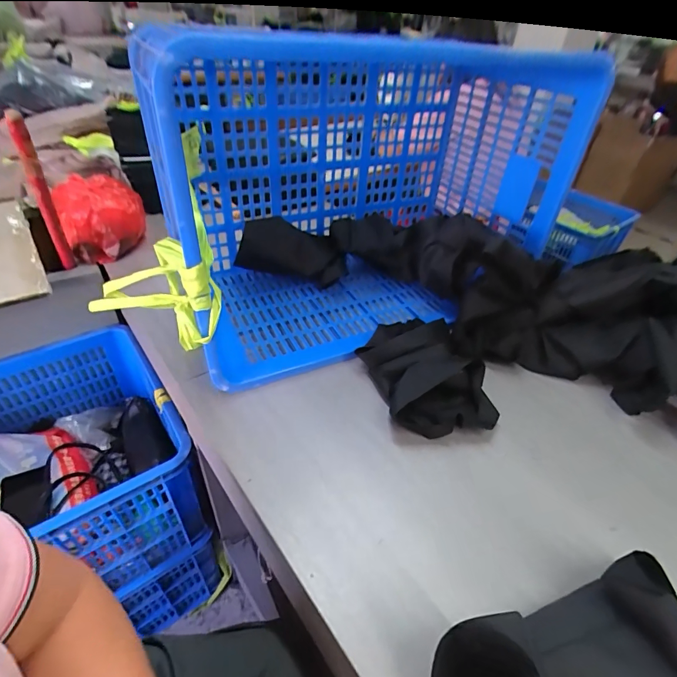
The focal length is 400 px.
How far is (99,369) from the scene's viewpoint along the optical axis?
0.883 metres

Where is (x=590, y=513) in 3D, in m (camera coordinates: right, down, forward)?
(0.297, 0.207, 0.467)

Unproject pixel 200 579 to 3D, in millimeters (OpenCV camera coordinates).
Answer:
(-326, 571, 938)

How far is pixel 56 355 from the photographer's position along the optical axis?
81.1 centimetres

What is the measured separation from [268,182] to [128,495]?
567 millimetres

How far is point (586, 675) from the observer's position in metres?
0.314

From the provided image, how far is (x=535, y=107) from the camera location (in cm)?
65.4

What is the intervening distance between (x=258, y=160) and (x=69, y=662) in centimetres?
68.2

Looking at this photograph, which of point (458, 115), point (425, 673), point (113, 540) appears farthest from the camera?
point (458, 115)

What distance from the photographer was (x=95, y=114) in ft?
3.846

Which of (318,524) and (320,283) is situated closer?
(318,524)

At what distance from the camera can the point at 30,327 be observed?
76.0 cm

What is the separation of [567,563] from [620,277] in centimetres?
41.1

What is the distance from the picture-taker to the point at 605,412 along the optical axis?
60.0 cm

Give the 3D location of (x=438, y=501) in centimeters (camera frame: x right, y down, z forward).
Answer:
(11.8, 19.3, 47.0)

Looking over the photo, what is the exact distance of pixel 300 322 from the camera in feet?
2.284

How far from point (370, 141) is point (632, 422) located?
0.669m

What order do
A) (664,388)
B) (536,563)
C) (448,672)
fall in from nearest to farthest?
(448,672)
(536,563)
(664,388)

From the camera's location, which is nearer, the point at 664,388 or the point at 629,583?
the point at 629,583

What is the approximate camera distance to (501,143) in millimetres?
718

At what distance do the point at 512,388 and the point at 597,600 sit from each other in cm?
29.8

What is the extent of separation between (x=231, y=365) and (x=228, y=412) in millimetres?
71

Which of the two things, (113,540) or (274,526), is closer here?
(274,526)
